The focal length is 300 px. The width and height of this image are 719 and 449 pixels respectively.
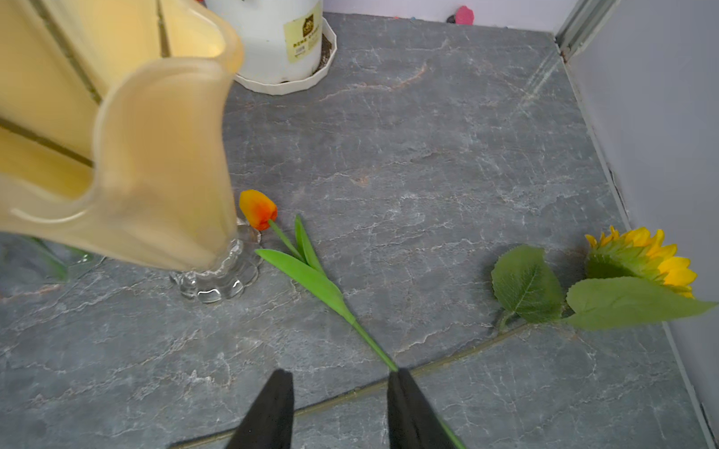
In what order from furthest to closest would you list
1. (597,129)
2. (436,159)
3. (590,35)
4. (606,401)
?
(590,35) > (597,129) > (436,159) > (606,401)

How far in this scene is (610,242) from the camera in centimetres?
31.8

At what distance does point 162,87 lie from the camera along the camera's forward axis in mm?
97

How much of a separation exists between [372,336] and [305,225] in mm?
128

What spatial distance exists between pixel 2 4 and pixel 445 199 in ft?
1.188

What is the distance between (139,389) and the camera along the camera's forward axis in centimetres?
24.8

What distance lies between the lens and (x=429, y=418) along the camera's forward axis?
0.246 feet

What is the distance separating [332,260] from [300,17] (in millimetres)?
253

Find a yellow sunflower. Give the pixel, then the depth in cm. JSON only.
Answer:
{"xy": [643, 255], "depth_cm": 29.0}

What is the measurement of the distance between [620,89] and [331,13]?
1.486ft

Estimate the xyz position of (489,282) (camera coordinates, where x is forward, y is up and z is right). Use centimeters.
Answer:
(32.8, -5.6, 13.5)

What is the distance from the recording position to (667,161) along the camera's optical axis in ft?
1.323

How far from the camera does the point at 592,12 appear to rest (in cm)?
49.4

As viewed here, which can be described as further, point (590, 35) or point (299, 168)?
point (590, 35)

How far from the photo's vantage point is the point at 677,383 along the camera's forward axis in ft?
1.012

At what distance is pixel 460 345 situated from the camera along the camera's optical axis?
0.296 metres

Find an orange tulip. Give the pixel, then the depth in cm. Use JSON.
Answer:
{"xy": [257, 210], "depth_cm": 29.7}

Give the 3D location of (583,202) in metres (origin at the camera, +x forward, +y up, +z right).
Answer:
(0.384, 0.025, 0.268)

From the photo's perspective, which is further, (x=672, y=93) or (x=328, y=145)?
(x=672, y=93)
